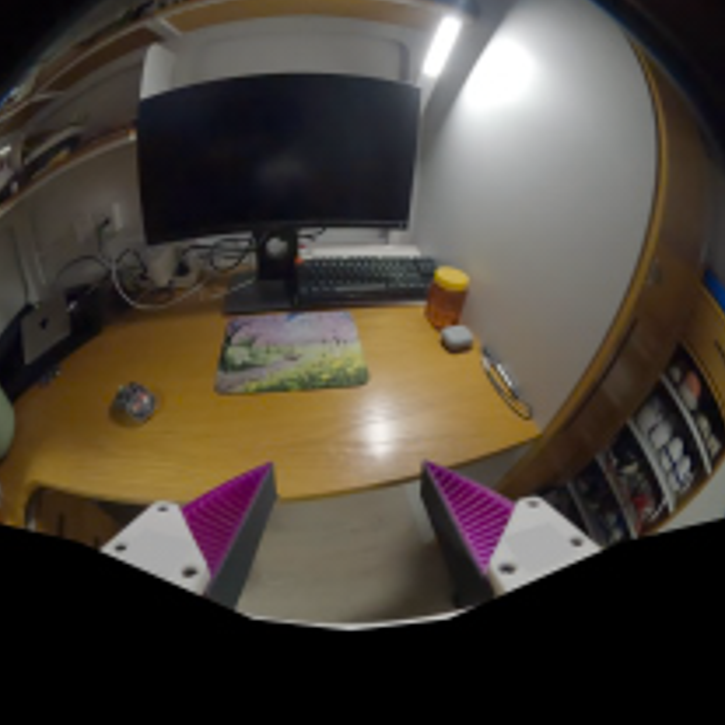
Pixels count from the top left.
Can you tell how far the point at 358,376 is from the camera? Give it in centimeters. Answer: Roughly 53.1 cm.
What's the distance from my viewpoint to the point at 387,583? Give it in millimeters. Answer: 939 mm.
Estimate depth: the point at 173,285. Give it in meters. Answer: Approximately 0.681 m.
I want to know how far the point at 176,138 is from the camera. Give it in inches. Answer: It's about 13.9 in away.
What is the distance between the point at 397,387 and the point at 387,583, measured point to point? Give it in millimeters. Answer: 900 mm
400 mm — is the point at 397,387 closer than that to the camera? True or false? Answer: False.
